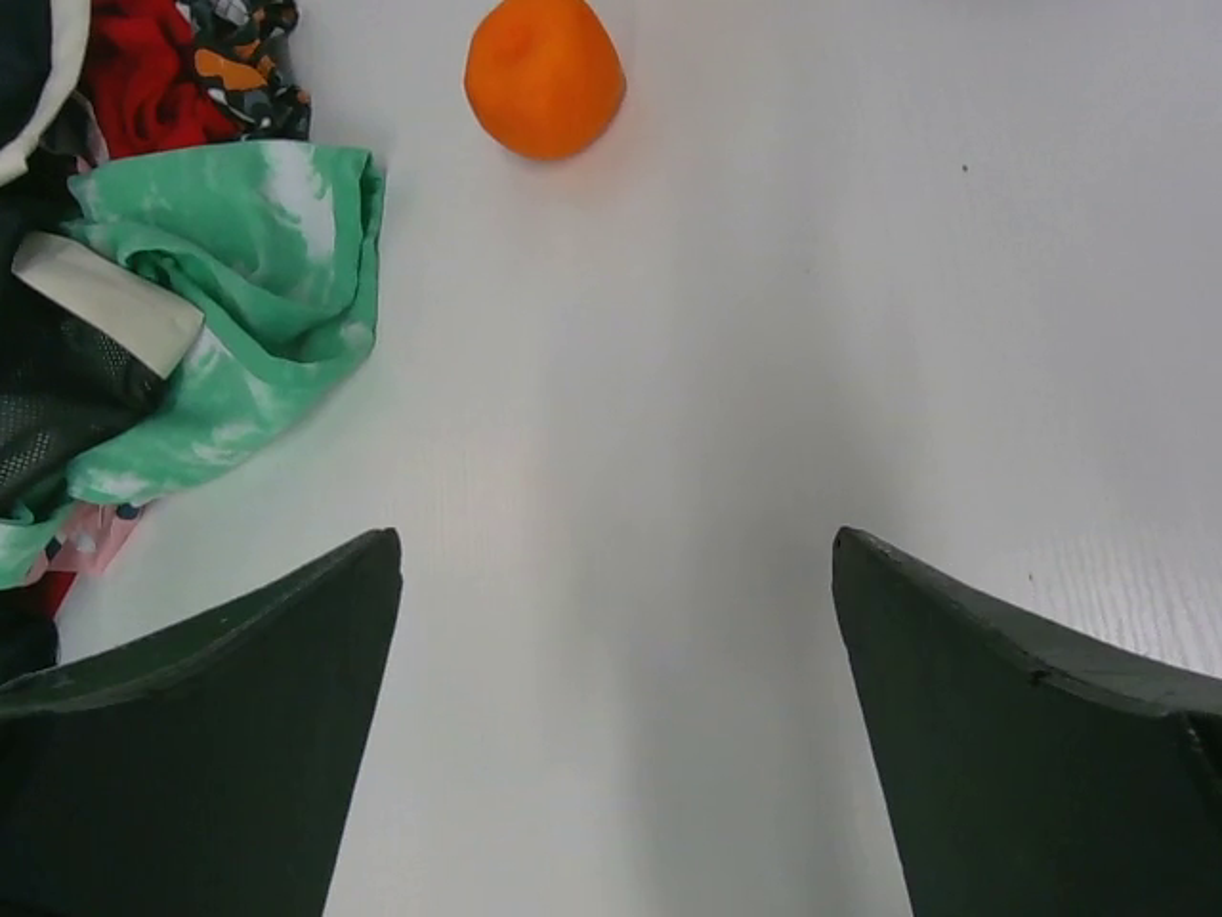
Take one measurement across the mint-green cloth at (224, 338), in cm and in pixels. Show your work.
Actual size ≈ 17.8 cm
Endpoints: (223, 146), (226, 471)
Apparent size = √((226 − 223)² + (471 − 146)²) = 325 px
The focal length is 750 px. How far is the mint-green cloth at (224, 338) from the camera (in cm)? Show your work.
Distance = focal length × actual size / apparent size = 750 × 17.8 / 325 = 41.1 cm
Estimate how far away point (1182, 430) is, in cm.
24.4
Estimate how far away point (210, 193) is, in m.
0.402
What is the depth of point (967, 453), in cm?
27.0
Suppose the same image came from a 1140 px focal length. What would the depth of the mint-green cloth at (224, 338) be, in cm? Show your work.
Distance = focal length × actual size / apparent size = 1140 × 17.8 / 325 = 62.4 cm
